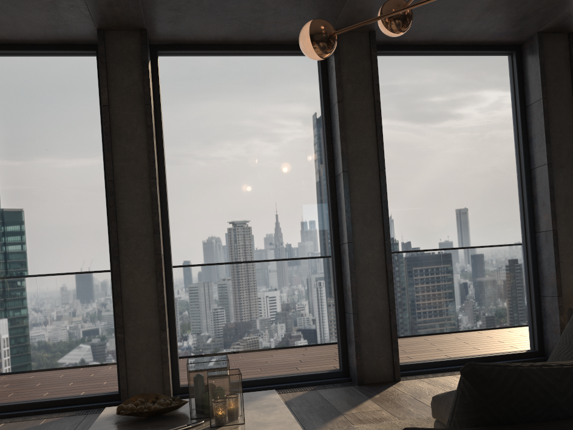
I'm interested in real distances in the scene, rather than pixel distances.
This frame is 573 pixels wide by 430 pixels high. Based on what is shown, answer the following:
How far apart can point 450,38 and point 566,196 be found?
1788 mm

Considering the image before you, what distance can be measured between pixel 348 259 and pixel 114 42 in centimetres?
257

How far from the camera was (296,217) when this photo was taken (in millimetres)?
4776

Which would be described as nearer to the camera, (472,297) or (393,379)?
(393,379)

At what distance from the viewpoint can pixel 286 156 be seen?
483cm

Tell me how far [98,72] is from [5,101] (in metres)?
0.78

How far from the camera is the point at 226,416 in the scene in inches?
89.0

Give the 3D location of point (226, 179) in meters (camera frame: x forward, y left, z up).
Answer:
(4.72, 0.52, 0.30)

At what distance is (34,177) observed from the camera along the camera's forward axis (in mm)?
4475

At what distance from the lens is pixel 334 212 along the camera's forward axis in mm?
4793

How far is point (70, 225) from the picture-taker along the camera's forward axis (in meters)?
4.47

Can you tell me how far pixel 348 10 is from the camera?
173 inches

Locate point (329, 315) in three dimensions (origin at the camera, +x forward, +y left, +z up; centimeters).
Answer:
(471, -39, -89)

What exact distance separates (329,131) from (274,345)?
1.96 meters

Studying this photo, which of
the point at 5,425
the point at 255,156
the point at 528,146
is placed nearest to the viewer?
the point at 5,425

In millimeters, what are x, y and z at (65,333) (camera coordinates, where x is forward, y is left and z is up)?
(4348, 1816, -974)

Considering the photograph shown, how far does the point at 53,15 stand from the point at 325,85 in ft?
7.32

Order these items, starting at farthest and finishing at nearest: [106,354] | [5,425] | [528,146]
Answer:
[528,146] → [106,354] → [5,425]

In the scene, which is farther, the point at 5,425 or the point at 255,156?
the point at 255,156

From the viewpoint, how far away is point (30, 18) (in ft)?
13.7

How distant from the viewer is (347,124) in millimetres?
4675

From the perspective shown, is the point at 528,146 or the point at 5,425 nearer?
the point at 5,425

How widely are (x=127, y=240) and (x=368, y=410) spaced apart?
2258 mm
